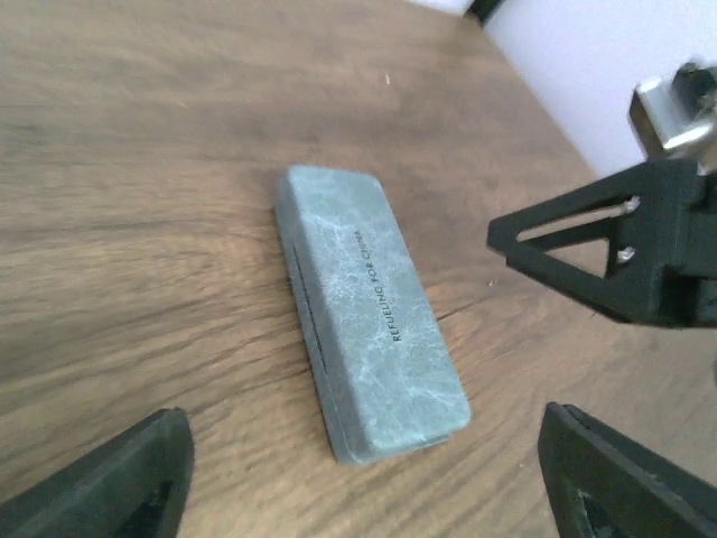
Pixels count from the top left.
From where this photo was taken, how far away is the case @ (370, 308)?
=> 0.222 metres
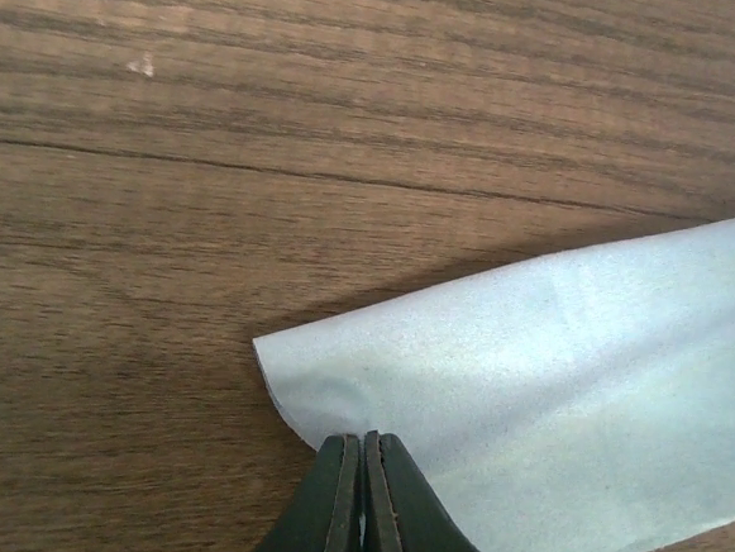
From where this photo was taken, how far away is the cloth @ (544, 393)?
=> 0.109 metres
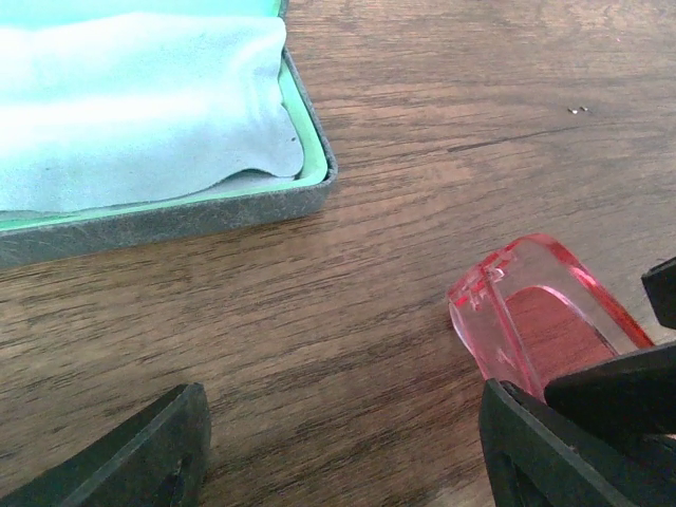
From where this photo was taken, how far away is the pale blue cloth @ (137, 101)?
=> 0.126 metres
